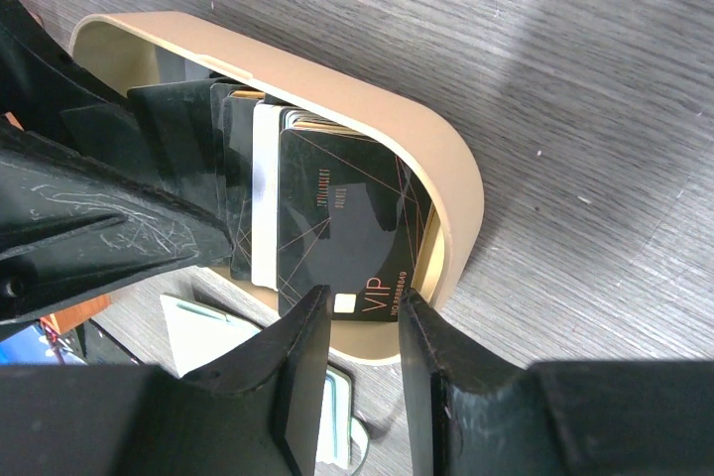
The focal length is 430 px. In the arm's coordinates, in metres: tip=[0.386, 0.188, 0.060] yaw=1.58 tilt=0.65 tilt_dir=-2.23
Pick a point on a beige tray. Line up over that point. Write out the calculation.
Beige tray: at (114, 39)
Where the gripper would land: (395, 263)
Error right in the picture ≈ -0.132 m
Error up in the picture ≈ 0.077 m
Picture right, in the arm's axes = (cos(yaw), sin(yaw)) = (cos(1.58), sin(1.58)) = (-0.009, 1.000)
Picture up, in the arm's axes = (-sin(yaw), cos(yaw)) = (-1.000, -0.009)
Move = error right * picture right + error up * picture up = -0.132 * (-0.009, 1.000) + 0.077 * (-1.000, -0.009) = (-0.076, -0.133) m
Target = tip + move = (0.386, 0.188) + (-0.076, -0.133) = (0.310, 0.055) m
Distance to move = sqrt((-0.076)^2 + (-0.133)^2) = 0.153 m
Lined up to begin with (within 0.02 m)? 0.153 >= 0.02, so no
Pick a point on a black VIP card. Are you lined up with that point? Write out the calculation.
Black VIP card: at (353, 197)
Where the gripper would land: (395, 263)
Error right in the picture ≈ -0.014 m
Error up in the picture ≈ 0.027 m
Picture right, in the arm's axes = (cos(yaw), sin(yaw)) = (cos(1.58), sin(1.58)) = (-0.009, 1.000)
Picture up, in the arm's axes = (-sin(yaw), cos(yaw)) = (-1.000, -0.009)
Move = error right * picture right + error up * picture up = -0.014 * (-0.009, 1.000) + 0.027 * (-1.000, -0.009) = (-0.027, -0.014) m
Target = tip + move = (0.386, 0.188) + (-0.027, -0.014) = (0.359, 0.174) m
Distance to move = sqrt((-0.027)^2 + (-0.014)^2) = 0.030 m
Lined up (within 0.02 m)? 0.030 >= 0.02, so no
